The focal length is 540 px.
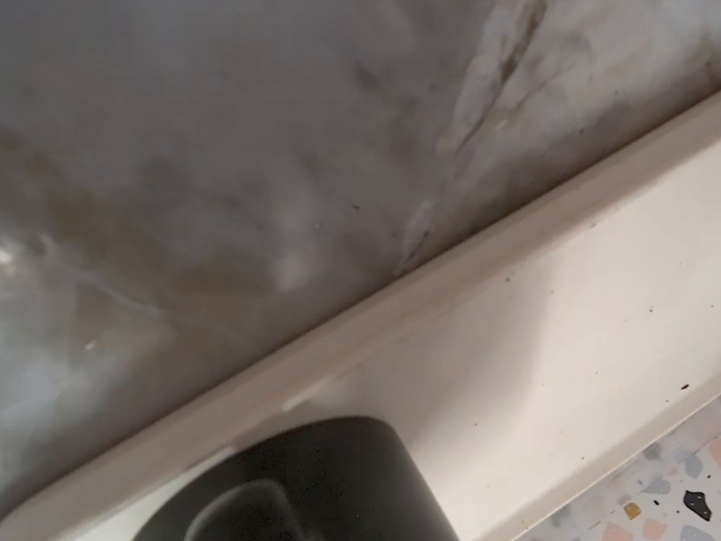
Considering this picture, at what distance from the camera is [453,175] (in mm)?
97

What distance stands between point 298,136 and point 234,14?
1.8 cm

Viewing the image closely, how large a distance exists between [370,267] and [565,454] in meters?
0.23

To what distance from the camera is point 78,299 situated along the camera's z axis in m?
0.08

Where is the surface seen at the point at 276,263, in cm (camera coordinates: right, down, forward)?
(-1.4, -0.1, 9.1)

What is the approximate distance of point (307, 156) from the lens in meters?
0.08

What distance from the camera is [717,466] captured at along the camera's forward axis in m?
0.77

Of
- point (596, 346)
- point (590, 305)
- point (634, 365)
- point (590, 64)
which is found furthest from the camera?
point (634, 365)

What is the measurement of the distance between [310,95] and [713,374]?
1.183ft

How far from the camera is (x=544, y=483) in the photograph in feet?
0.98

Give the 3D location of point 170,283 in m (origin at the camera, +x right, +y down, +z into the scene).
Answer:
(-0.028, 0.002, 0.083)

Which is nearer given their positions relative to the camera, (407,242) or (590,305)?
(407,242)

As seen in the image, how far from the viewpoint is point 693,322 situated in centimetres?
23.6

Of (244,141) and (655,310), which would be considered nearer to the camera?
(244,141)

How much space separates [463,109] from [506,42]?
11 mm

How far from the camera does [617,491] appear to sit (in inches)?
22.81

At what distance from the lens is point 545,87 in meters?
0.09

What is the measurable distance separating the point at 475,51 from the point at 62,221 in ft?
0.20

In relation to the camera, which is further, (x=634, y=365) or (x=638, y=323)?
(x=634, y=365)

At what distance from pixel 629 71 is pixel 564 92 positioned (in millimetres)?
15

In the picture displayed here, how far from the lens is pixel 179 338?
0.298 feet

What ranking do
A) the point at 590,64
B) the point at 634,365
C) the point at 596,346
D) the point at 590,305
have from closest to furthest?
1. the point at 590,64
2. the point at 590,305
3. the point at 596,346
4. the point at 634,365

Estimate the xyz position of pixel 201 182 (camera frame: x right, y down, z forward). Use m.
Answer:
(-0.021, -0.011, 0.075)
